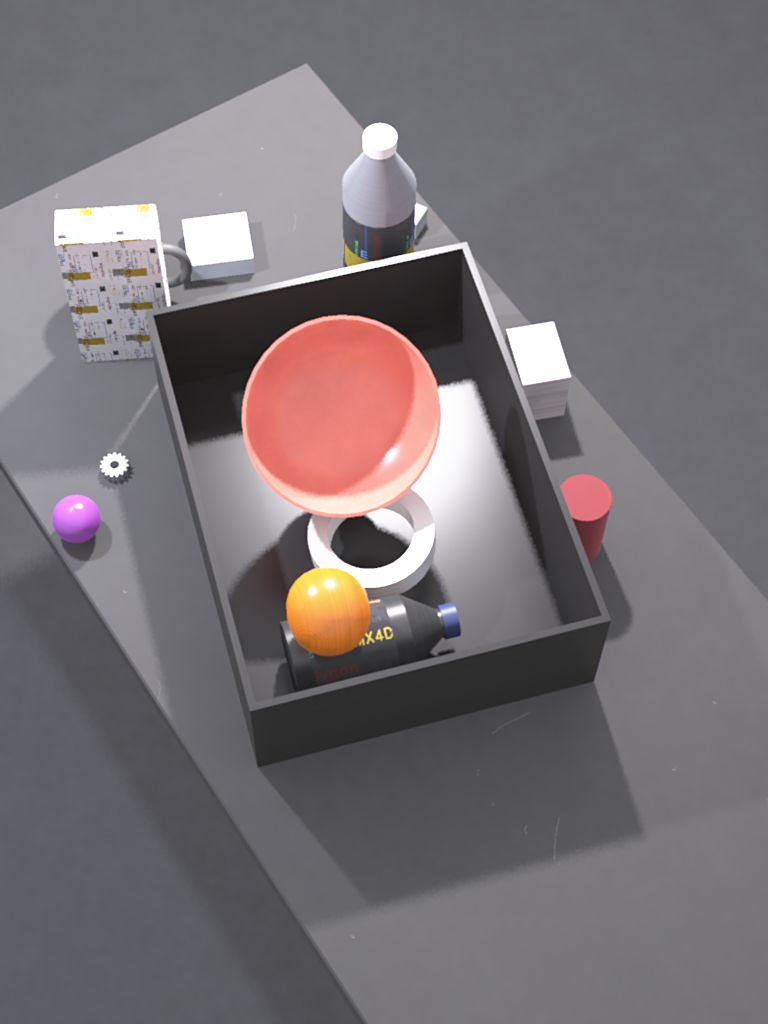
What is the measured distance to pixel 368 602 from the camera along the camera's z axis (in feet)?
4.719

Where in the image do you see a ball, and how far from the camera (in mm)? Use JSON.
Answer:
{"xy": [76, 519], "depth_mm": 1563}

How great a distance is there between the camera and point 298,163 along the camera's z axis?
182.0 centimetres

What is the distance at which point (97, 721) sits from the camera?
226.9 centimetres

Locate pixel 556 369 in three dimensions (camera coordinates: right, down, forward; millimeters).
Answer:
(158, -130, 1618)

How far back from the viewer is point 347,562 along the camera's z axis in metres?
1.587

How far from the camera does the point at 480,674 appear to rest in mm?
1452

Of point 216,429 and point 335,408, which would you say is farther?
point 216,429

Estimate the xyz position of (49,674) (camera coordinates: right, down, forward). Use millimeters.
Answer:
(-435, 211, 2301)

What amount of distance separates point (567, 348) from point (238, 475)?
103.8 cm

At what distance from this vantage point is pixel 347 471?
155.5cm

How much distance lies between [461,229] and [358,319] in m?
1.221

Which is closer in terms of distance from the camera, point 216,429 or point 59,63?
point 216,429

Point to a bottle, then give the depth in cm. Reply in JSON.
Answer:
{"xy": [378, 201], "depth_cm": 159.7}

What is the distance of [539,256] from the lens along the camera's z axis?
2.649 metres

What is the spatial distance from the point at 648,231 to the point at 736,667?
1.266m

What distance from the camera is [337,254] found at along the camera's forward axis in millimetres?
1762

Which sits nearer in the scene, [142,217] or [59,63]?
[142,217]

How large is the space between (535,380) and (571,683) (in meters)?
0.283
